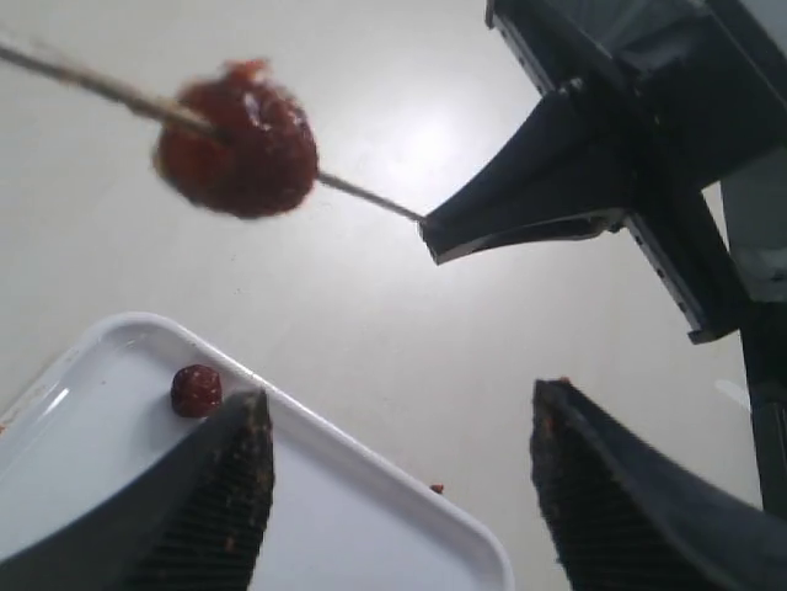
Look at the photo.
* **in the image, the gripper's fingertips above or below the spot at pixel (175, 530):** above
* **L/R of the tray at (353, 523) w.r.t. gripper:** left
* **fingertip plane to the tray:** 149 millimetres
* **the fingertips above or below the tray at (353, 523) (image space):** above
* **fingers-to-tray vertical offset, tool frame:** down 164 millimetres
